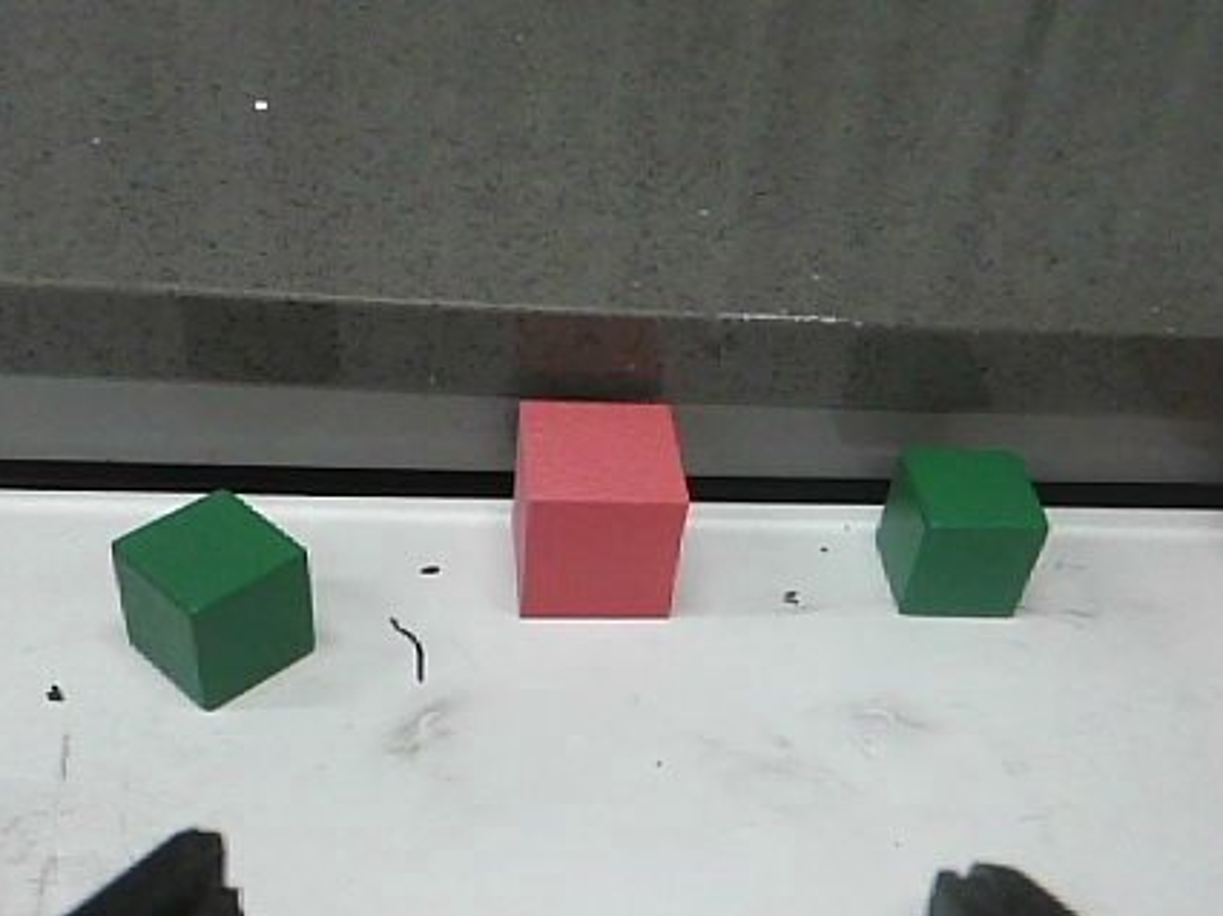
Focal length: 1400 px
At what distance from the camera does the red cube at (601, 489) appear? About 0.510m from the camera.
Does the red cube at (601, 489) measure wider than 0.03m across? Yes
